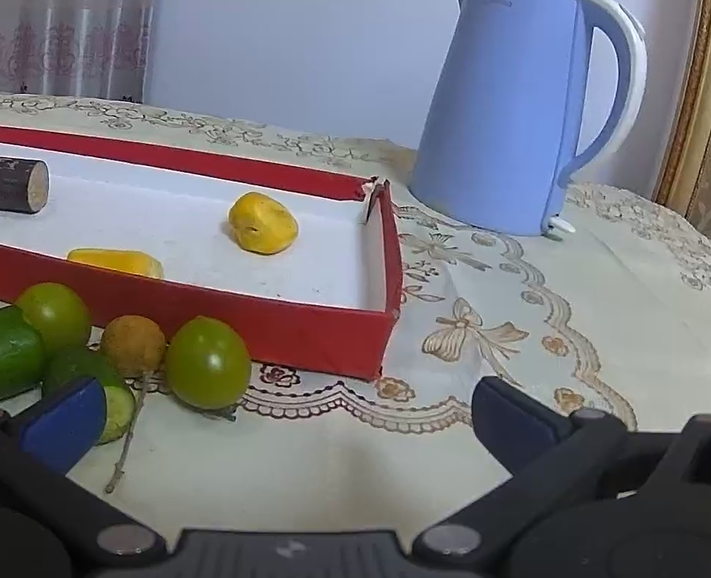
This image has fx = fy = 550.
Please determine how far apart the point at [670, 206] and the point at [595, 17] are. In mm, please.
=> 557mm.
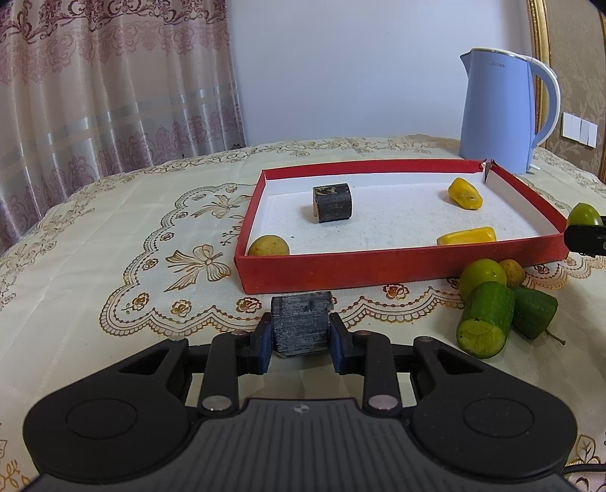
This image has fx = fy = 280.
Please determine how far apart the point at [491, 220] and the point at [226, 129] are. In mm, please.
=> 1260mm.
